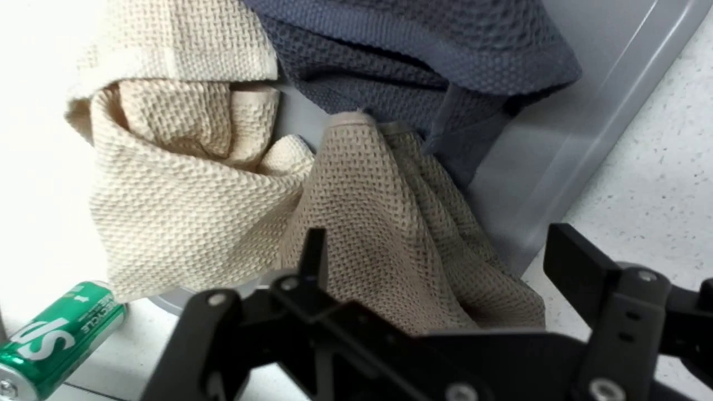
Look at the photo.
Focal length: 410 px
The surface at (x=443, y=366) is how far from the camera?
(1) 5in
(2) 3in
(2)
What is the distance between the camera and the surface at (x=127, y=325)?
(1) 4in
(2) 17in
(3) 8in
(4) 2in
(2)
Are the camera and the cream towel located at (x=184, y=194) separated by more than 4in?
(1) Yes
(2) No
(1)
